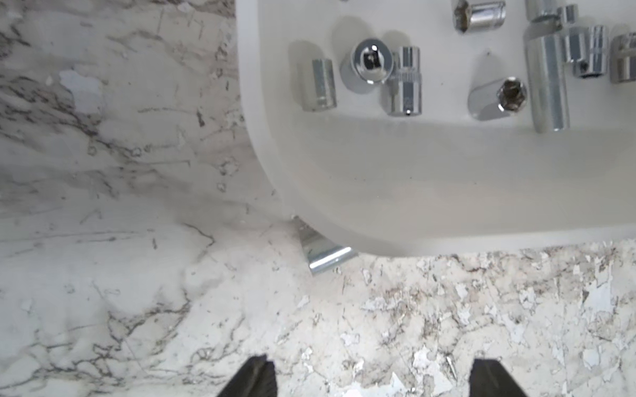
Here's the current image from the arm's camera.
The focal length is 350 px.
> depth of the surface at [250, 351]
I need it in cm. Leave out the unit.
17.5
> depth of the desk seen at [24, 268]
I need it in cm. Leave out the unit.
15.8
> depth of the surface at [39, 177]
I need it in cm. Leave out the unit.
15.5
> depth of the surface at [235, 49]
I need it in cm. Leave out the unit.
16.0
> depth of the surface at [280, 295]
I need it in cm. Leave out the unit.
17.4
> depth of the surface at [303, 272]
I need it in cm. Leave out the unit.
17.5
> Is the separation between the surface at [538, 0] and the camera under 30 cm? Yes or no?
Yes
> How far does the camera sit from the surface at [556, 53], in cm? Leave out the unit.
16.7
